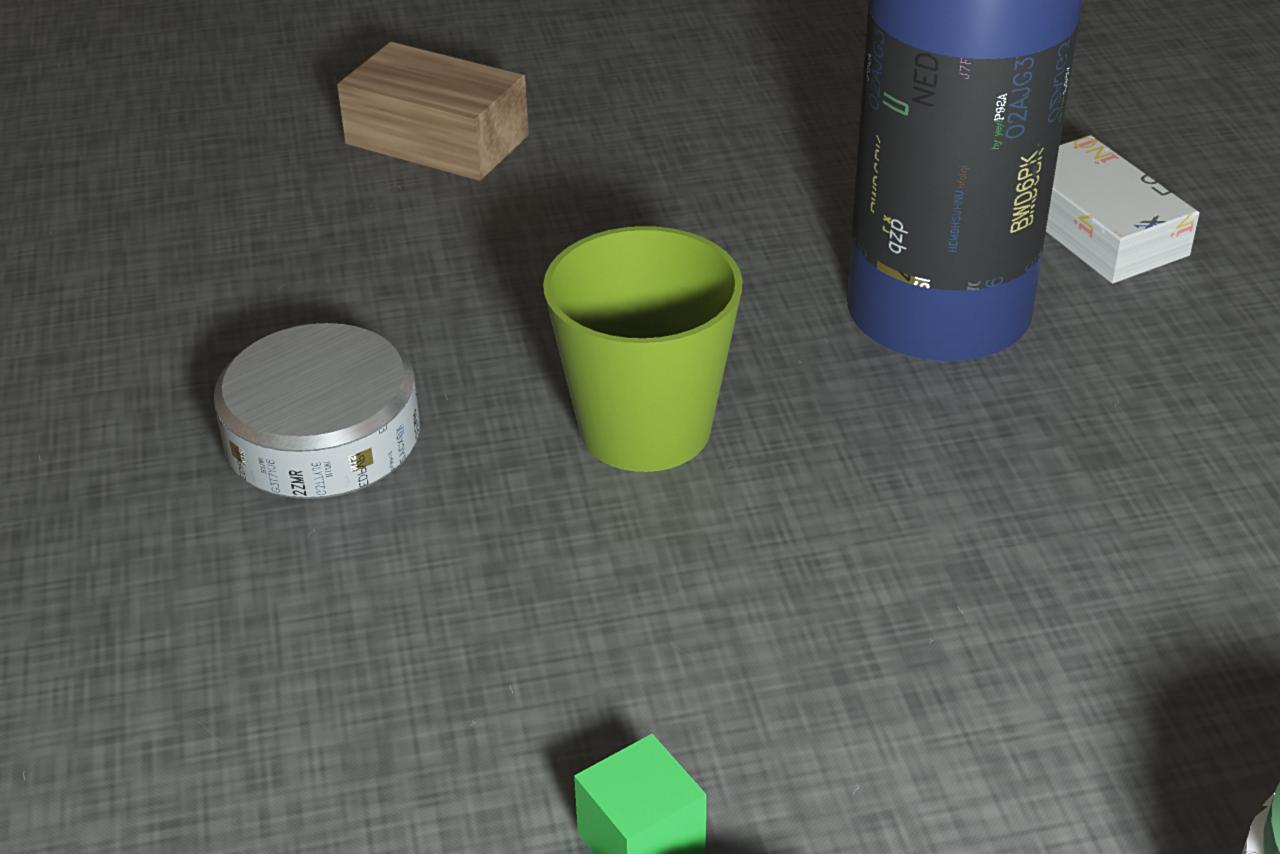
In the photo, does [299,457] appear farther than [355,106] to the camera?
No

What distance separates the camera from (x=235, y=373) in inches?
30.34

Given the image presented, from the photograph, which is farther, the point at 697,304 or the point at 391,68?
the point at 391,68

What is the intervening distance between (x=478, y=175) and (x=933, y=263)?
270mm

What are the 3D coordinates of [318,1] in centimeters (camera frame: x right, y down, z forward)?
(-19.8, -26.2, 110.7)

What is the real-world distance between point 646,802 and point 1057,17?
35.7 cm

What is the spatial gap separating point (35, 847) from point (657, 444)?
11.42 inches

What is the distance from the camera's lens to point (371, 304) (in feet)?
2.84

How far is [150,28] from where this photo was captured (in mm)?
1083

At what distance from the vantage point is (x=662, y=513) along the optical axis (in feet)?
2.46

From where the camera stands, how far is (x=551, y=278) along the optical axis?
74.5 centimetres

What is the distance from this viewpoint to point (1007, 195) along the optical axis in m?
0.77

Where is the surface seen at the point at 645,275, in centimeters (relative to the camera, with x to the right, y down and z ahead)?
(0.2, -6.6, 78.2)

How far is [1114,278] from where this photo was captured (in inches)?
34.15

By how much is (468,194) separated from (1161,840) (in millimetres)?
493

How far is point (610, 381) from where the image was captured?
28.80 inches

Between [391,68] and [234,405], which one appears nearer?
[234,405]
